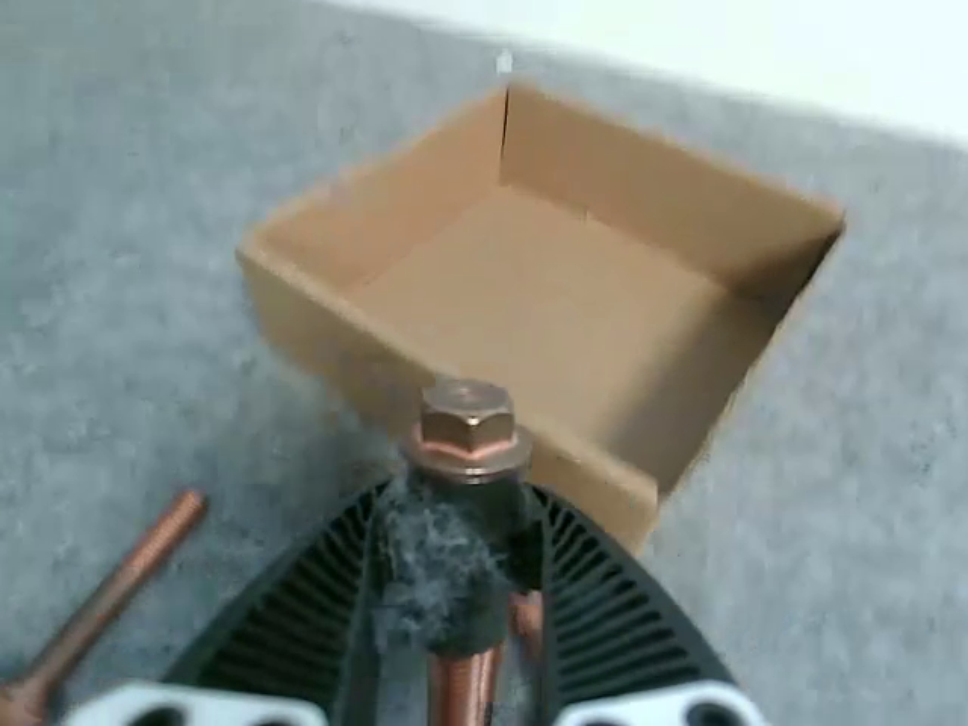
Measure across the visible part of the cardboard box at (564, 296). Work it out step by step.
Actual span: about 16.6 cm
Edge pixels: (333, 184), (742, 382)
Apparent span = sqrt((742 - 333)^2 + (382 - 184)^2) = 454 px
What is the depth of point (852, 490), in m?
0.231
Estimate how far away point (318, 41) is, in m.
0.423
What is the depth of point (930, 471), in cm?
23.8
